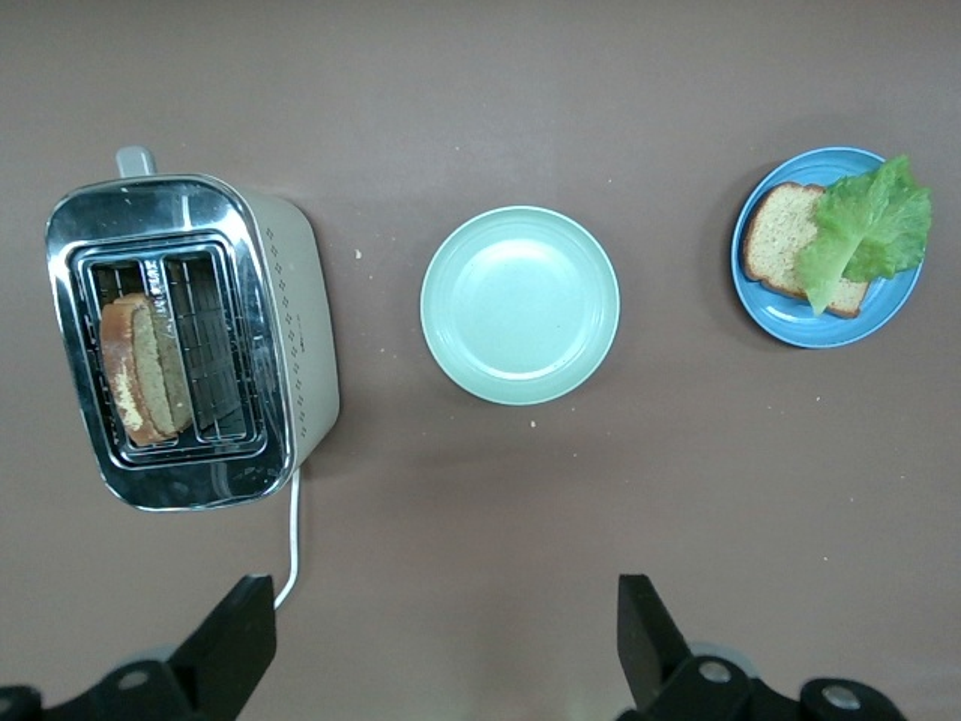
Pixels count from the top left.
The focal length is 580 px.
Give the two-axis move, ignoring depth, that centers the gripper on the slice near (143, 368). Reply in plain English.
Jog 220 millimetres to the left and 41 millimetres up.
how far in front of the tool tip is the toaster near (287, 301), along the approach
Reply in plain English.
The toaster near (287, 301): 302 millimetres.
Is the toaster near (287, 301) left or right of the robot hand? Reply in plain English.
Pretty sure it's left.
In the gripper's own coordinates, how far up or down is the toaster near (287, 301) from its approach axis? Reply in plain English.
Moving 88 millimetres up aligns it.
How far is the slice near (143, 368) beyond where the jaws currently end, along the gripper axis? Reply in plain English.
Estimated 229 millimetres.
